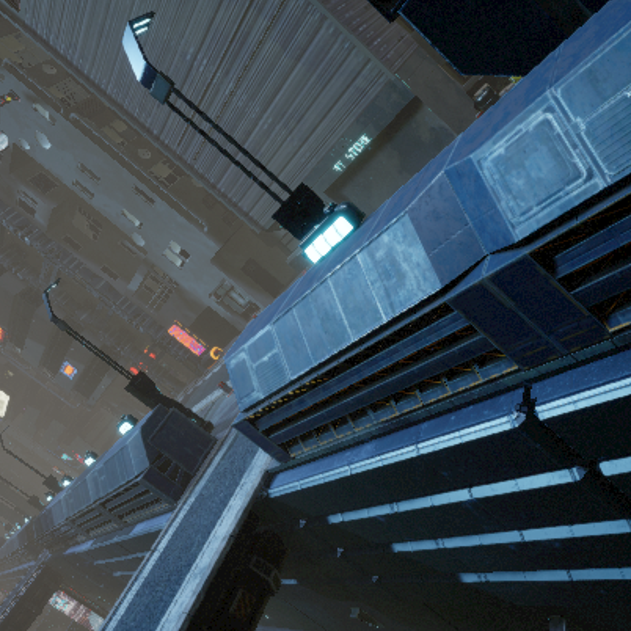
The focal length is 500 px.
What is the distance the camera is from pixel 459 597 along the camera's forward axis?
29.6 feet

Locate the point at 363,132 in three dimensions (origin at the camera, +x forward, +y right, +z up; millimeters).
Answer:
(15917, 1602, 6057)

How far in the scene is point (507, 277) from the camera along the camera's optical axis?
449 cm

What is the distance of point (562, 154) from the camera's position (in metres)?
3.84

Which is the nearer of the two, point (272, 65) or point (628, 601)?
point (628, 601)

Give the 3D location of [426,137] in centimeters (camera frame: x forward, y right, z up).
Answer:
(1536, 356, 572)

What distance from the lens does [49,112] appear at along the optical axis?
24.0 meters

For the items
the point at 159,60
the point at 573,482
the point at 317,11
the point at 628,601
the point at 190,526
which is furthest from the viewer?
the point at 159,60

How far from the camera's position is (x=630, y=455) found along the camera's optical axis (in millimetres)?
4950

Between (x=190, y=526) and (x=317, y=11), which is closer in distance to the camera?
(x=190, y=526)

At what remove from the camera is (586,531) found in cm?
606

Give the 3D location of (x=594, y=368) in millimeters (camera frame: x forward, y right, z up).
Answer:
(4692, 2635, -477)

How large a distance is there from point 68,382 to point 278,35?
108 ft

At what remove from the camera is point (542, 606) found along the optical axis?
8.39 meters

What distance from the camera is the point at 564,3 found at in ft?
15.5

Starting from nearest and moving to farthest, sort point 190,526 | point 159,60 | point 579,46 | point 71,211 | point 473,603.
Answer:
point 579,46, point 473,603, point 190,526, point 159,60, point 71,211

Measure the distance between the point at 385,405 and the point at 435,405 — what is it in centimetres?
87

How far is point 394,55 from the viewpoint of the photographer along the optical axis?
14.8 metres

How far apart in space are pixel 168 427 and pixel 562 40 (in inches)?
524

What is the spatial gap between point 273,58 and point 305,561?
14.1m

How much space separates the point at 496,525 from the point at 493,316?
3361mm

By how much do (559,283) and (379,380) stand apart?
2875mm

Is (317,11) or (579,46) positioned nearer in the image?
(579,46)
